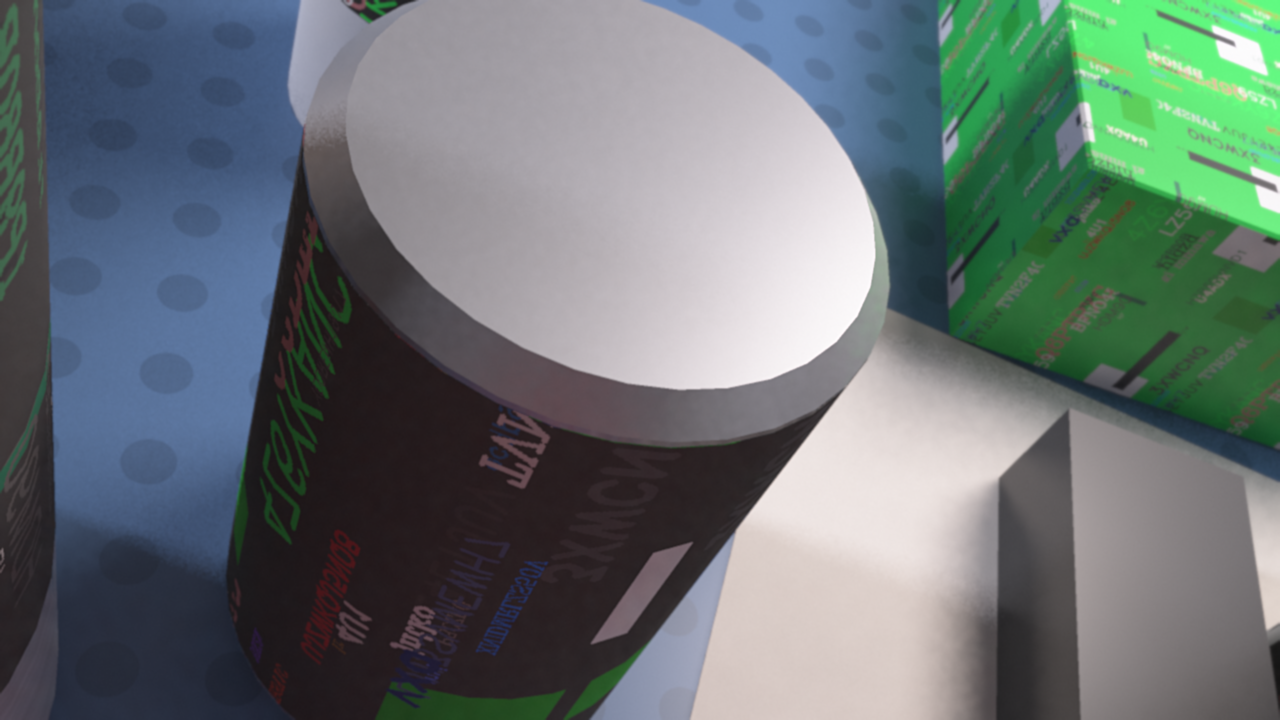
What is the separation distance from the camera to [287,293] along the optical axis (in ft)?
0.509

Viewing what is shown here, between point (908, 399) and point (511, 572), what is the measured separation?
168 mm

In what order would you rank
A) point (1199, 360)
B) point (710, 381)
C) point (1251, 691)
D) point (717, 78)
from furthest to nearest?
1. point (1199, 360)
2. point (1251, 691)
3. point (717, 78)
4. point (710, 381)

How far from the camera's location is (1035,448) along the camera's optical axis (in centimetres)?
28.6

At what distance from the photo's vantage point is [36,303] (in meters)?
0.126

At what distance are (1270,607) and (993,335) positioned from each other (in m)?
0.090

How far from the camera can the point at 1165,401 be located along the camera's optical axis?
1.082ft

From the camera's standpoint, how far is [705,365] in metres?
0.139

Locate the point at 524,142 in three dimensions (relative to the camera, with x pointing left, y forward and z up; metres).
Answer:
(0.013, 0.151, 0.025)

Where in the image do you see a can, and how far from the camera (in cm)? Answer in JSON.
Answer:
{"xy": [532, 353], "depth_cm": 13.2}

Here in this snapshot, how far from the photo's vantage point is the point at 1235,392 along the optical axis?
324 mm

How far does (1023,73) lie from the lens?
33.0 cm

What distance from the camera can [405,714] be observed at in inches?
7.54

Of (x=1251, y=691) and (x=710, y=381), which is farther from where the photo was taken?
(x=1251, y=691)

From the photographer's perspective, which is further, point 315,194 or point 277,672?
point 277,672

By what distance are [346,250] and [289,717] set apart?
10.7cm

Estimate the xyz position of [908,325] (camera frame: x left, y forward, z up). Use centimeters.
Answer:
(-6.7, 32.0, 0.9)

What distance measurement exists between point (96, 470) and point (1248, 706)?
21.6cm
